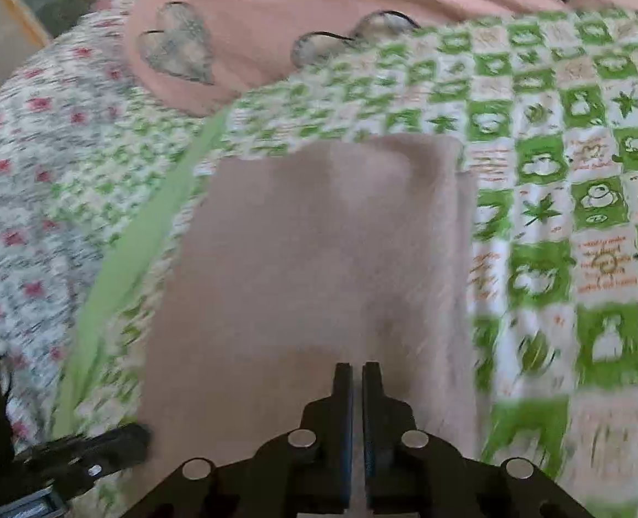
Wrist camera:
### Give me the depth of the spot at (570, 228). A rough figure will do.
Measured from the camera, the spot at (570, 228) is 16 centimeters away.

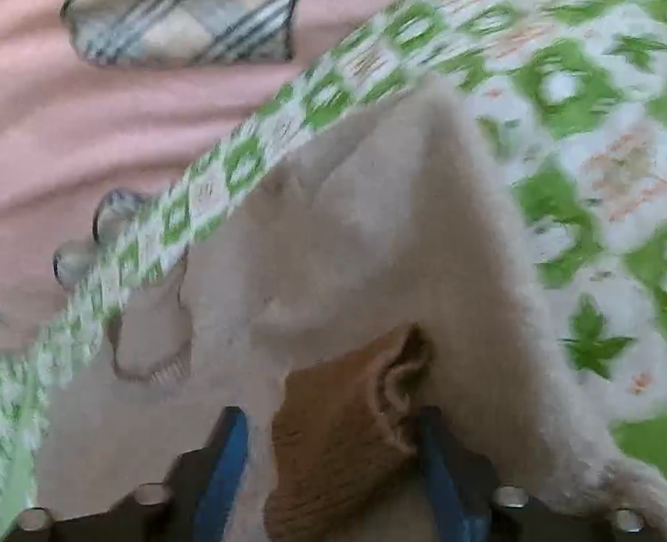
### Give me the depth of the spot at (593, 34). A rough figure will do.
Measured from the camera, the spot at (593, 34) is 13 centimeters away.

